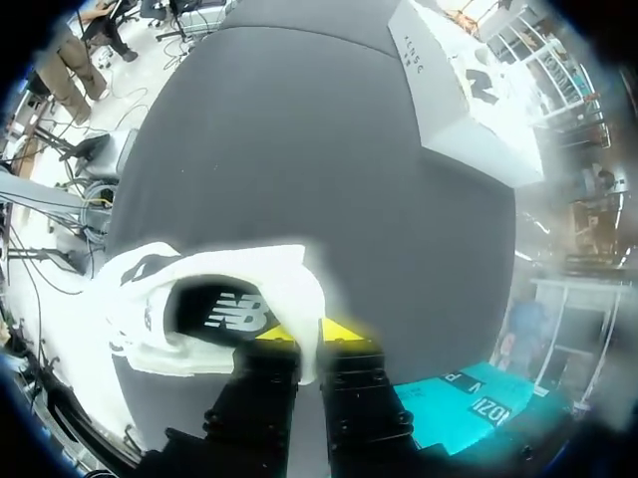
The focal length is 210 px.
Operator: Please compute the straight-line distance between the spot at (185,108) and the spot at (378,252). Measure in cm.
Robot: Roughly 31.3 cm.
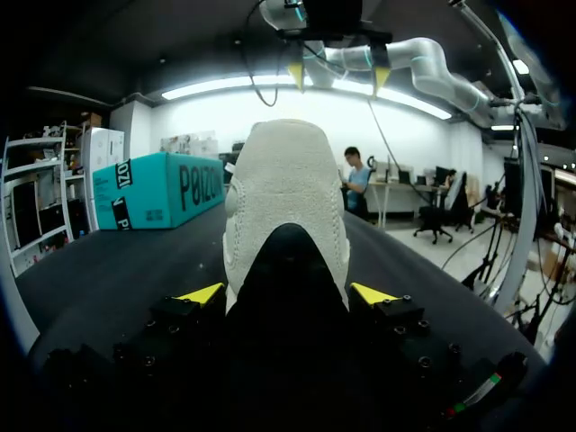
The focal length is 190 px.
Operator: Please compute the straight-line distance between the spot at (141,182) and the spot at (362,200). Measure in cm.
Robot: Roughly 222.0 cm.
